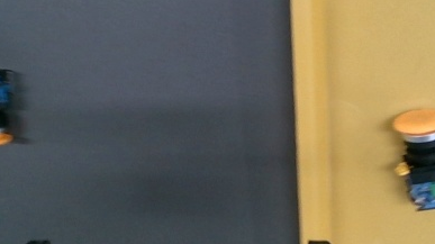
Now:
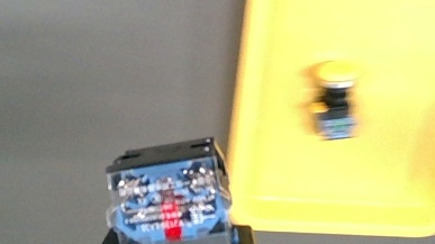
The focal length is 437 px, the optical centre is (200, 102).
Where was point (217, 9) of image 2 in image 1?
[264, 64]
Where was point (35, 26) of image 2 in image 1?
[88, 101]
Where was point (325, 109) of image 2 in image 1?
[411, 170]
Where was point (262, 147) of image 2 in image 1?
[342, 221]
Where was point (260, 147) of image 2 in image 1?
[339, 221]
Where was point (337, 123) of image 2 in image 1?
out of view
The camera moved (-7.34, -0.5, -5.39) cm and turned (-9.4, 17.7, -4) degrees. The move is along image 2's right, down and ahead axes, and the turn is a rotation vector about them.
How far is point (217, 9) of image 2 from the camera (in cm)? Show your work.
In image 1: (264, 64)
Lens distortion: small
With the camera's turn undone = (264, 64) rotated by (9.4, -17.7, 4) degrees = (133, -11)
Parallax in x = 133 - 217 = -84 px
Pixels from centre = 133 - 200 = -67 px
Depth = (focal length * move right - pixels from centre * move ahead) / parallax = (437 * (-7.34) - (-67) * (-5.39)) / (-84) = (-3207.58 - 361.13) / (-84) = -3568.71 / (-84) = 42.5 cm
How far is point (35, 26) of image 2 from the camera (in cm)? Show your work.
In image 1: (88, 101)
Lens distortion: small
With the camera's turn undone = (88, 101) rotated by (9.4, -17.7, 4) degrees = (-74, 8)
Parallax in x = -74 - 35 = -109 px
Pixels from centre = -74 - 200 = -274 px
Depth = (focal length * move right - pixels from centre * move ahead) / parallax = (437 * (-7.34) - (-274) * (-5.39)) / (-109) = (-3207.58 - 1476.86) / (-109) = -4684.44 / (-109) = 43.0 cm
